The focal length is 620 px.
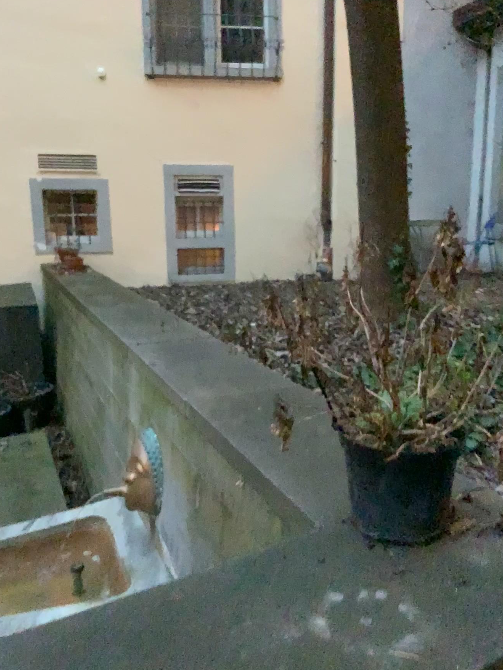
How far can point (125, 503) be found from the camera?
2921 millimetres

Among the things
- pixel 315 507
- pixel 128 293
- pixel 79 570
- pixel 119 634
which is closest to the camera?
pixel 119 634

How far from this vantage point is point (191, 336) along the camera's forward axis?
10.6ft

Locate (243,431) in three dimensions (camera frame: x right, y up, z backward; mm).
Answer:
(-25, -308, -1968)

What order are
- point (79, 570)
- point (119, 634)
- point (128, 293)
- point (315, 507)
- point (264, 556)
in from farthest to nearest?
point (128, 293) → point (79, 570) → point (315, 507) → point (264, 556) → point (119, 634)

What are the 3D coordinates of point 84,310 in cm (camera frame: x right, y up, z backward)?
(-117, 17, -435)

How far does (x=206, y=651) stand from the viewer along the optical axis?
3.28 ft

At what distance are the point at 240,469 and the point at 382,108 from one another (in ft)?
9.40

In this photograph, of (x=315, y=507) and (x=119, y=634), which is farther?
(x=315, y=507)

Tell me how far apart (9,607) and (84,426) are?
2.02 meters

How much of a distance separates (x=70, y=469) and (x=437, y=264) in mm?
3817

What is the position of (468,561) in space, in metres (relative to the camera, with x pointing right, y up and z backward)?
(0.43, -0.45, -1.23)

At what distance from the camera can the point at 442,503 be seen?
1338mm

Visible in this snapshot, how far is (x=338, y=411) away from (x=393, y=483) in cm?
19

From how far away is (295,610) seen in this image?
109cm

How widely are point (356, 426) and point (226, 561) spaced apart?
0.75 metres

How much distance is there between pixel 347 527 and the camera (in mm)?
1390

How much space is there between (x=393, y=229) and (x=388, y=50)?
3.63 feet

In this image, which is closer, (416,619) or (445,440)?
(416,619)

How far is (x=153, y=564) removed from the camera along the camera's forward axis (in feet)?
8.65

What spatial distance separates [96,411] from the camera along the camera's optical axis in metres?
4.18

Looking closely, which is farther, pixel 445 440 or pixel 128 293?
pixel 128 293

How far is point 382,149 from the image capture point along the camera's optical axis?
3.94 m
